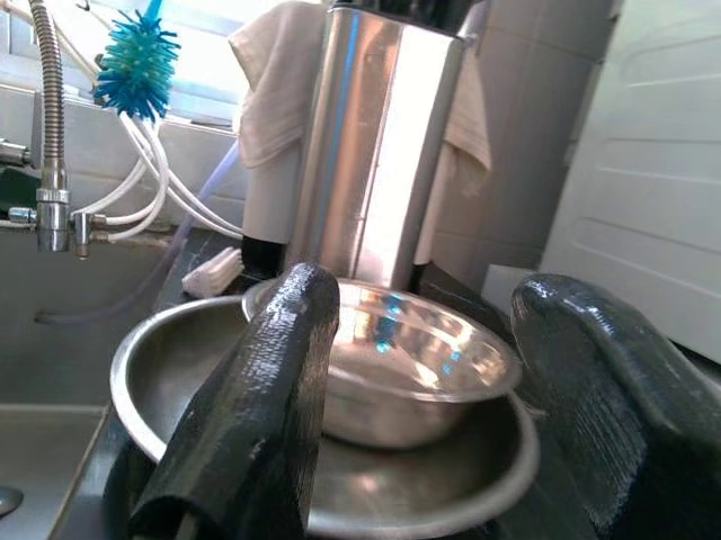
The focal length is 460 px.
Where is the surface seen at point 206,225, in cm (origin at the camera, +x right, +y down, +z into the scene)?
(-17.1, -4.5, 51.2)

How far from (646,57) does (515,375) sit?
1.334 feet

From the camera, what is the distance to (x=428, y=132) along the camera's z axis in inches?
14.18

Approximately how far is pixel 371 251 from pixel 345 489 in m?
0.21

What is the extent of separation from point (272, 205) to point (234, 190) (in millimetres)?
120

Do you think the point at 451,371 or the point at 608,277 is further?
the point at 608,277

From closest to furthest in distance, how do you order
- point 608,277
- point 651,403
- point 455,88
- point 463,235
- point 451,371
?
point 651,403 < point 451,371 < point 455,88 < point 608,277 < point 463,235

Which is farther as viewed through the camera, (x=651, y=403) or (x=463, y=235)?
(x=463, y=235)

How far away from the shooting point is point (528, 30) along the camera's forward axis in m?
0.63

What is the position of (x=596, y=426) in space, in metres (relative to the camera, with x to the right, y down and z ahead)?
(0.036, 0.024, 0.066)

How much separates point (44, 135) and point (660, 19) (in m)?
0.58

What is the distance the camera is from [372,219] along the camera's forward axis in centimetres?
36.3

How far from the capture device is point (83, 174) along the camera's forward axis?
508 mm

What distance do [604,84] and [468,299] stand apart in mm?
280

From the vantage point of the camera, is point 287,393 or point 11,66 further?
point 11,66

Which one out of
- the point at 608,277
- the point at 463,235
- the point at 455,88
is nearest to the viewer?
the point at 455,88

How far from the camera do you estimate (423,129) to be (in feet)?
1.17

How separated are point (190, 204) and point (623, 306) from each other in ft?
1.61

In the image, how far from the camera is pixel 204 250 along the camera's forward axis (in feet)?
1.53

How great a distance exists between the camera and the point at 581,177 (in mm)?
497

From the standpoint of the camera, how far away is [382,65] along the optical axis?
0.34m

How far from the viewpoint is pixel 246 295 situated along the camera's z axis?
0.865 ft

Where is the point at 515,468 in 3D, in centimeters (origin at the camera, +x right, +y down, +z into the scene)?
(6.3, 8.0, 17.5)
